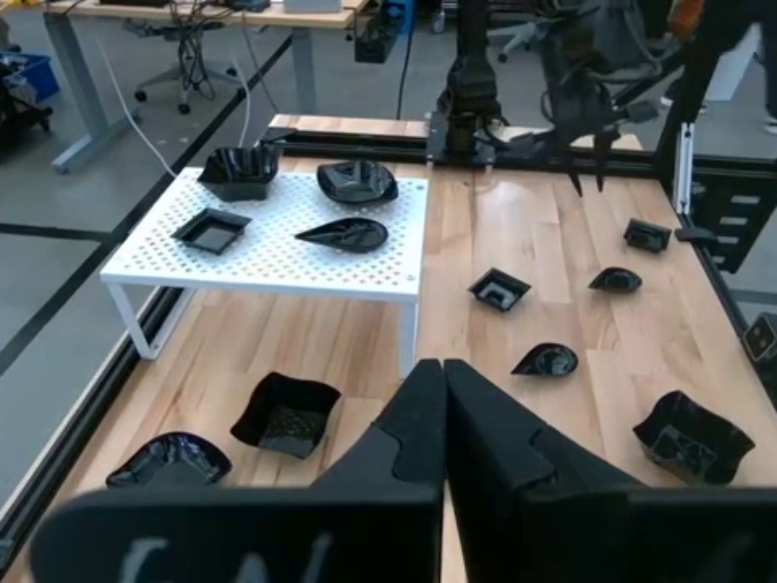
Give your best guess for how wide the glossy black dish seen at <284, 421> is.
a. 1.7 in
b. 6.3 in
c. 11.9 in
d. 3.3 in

d

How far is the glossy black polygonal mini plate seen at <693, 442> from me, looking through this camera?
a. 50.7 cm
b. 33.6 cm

a

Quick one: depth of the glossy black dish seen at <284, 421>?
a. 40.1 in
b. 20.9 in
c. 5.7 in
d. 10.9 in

b

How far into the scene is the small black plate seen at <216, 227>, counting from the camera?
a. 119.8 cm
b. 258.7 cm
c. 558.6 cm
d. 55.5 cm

d

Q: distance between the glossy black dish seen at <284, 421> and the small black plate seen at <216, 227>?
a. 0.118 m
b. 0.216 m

b

